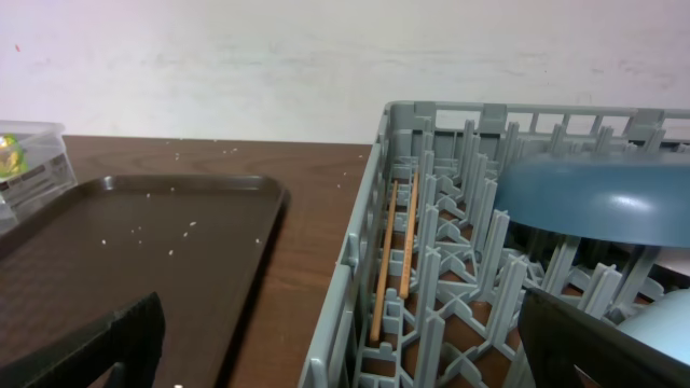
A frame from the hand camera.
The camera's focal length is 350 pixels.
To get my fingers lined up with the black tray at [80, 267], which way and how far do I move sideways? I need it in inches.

Left: 10.8 in

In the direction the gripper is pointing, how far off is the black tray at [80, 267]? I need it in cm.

22.1 cm

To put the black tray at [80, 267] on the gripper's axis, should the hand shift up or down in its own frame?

Down

